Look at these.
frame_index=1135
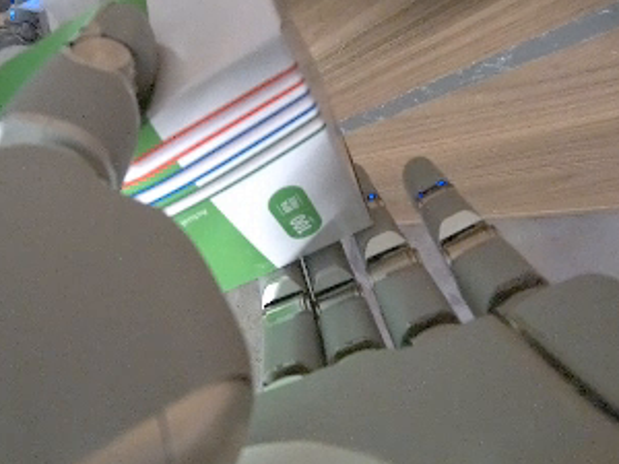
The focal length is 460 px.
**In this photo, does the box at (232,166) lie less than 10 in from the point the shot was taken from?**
yes

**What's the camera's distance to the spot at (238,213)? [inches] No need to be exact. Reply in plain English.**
I'd estimate 5 in.

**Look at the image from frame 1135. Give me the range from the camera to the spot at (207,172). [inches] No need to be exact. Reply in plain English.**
Maybe 5 in.

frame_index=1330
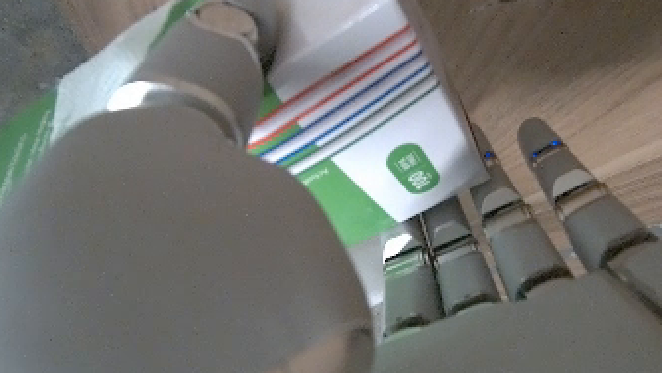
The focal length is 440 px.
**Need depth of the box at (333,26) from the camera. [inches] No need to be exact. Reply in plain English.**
Looks like 4 in.

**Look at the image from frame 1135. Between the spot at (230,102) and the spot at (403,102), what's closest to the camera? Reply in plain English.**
Closer: the spot at (230,102)

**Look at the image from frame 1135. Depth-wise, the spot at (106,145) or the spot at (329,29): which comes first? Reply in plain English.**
The spot at (106,145) is nearer the lens.

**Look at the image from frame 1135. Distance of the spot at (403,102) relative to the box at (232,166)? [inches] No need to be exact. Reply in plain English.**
Roughly 11 in.

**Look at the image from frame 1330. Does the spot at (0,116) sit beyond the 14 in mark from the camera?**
yes

